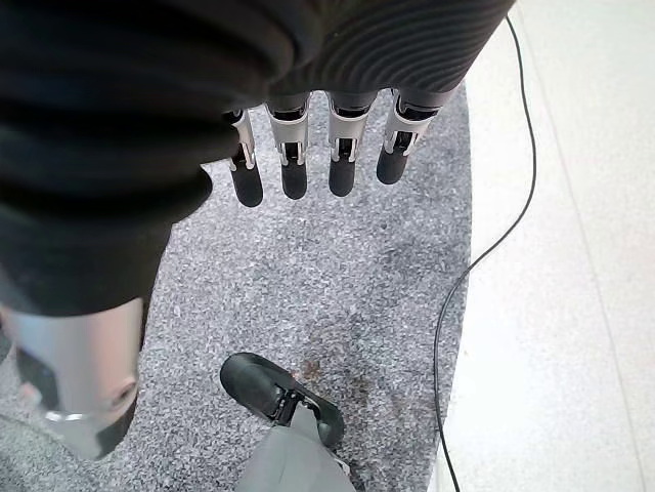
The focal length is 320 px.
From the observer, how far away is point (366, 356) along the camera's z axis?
51.0 centimetres

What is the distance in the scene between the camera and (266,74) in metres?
0.065

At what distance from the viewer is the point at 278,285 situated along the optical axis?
537 millimetres

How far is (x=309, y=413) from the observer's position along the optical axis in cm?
43.0

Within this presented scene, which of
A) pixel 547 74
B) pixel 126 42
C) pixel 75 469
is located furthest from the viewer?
pixel 547 74

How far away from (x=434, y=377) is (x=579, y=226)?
16.14 inches

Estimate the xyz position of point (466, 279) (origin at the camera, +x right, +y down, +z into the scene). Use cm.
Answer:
(26.2, 2.6, 55.5)

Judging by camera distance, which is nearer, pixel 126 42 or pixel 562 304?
pixel 126 42

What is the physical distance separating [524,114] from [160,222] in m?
0.842

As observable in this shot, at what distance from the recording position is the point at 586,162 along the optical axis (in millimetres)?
645

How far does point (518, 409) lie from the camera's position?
51.1 cm

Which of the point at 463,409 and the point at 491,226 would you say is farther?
the point at 491,226

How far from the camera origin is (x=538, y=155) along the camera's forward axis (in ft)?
2.119

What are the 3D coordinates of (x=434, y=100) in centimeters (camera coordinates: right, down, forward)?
(4.6, -6.2, 12.2)

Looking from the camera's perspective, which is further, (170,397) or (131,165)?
(170,397)

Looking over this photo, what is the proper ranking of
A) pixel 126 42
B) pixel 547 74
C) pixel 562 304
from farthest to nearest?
1. pixel 547 74
2. pixel 562 304
3. pixel 126 42

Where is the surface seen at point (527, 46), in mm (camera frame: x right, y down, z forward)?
(490, -498, 733)

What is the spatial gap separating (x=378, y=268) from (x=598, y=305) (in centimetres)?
38.9

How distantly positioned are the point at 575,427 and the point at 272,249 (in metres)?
0.559

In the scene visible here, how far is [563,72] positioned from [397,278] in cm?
63.8

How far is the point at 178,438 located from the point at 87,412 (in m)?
0.496

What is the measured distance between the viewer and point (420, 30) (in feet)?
0.266

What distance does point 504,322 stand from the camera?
551 millimetres
